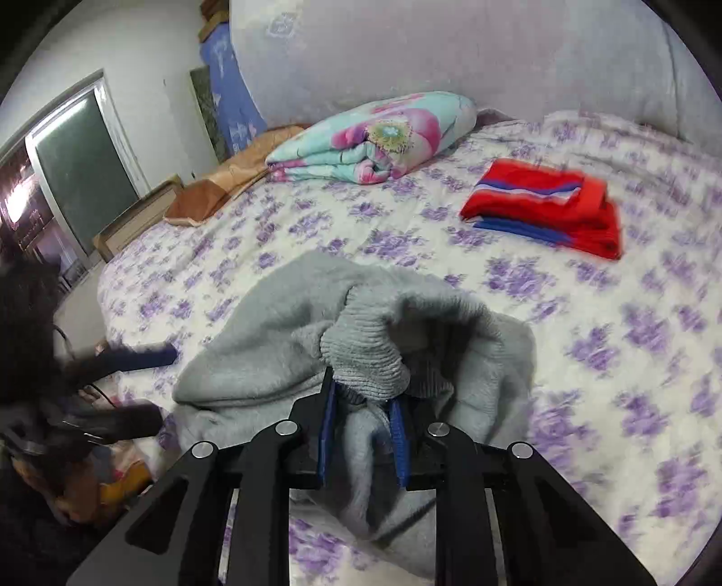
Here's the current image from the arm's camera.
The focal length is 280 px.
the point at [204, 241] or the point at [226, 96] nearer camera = point at [204, 241]
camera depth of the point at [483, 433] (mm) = 117
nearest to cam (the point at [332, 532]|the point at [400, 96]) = point at [332, 532]
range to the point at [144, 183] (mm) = 1173
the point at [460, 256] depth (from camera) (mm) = 302
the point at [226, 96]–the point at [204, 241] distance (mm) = 1253
